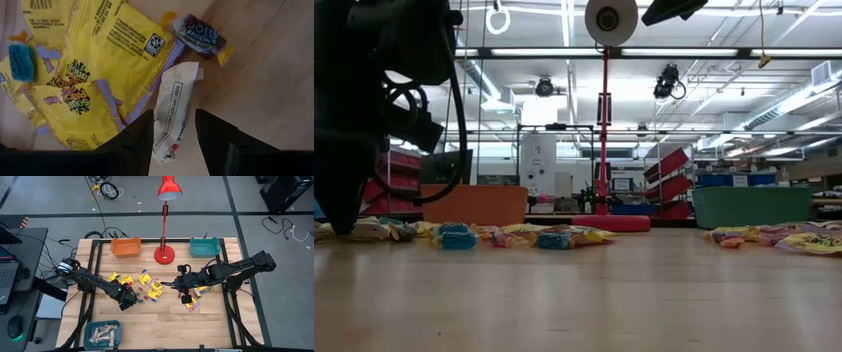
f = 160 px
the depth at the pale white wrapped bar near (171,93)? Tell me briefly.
The pale white wrapped bar near (171,93) has a depth from the camera of 0.10 metres.

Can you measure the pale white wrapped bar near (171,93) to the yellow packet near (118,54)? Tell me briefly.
The pale white wrapped bar near (171,93) and the yellow packet near (118,54) are 0.04 metres apart.

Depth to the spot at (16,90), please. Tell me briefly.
The spot at (16,90) lies at roughly 0.14 metres from the camera.

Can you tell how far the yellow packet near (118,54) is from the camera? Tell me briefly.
From where the picture was taken, the yellow packet near (118,54) is about 0.11 metres away.

